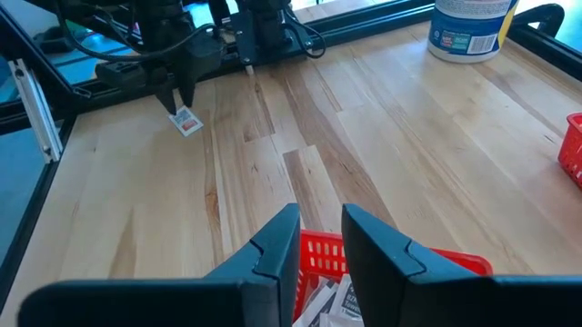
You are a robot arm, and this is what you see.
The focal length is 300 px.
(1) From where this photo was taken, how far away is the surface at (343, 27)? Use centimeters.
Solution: The depth is 54.2 centimeters.
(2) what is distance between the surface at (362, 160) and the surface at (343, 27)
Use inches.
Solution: That's roughly 12.2 inches.
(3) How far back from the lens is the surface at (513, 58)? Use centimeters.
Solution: Somewhere near 44.2 centimeters.
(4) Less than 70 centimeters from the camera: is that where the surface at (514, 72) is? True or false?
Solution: True.
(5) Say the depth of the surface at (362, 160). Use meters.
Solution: It's roughly 0.357 meters from the lens.
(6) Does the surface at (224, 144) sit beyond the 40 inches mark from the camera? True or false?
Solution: False.
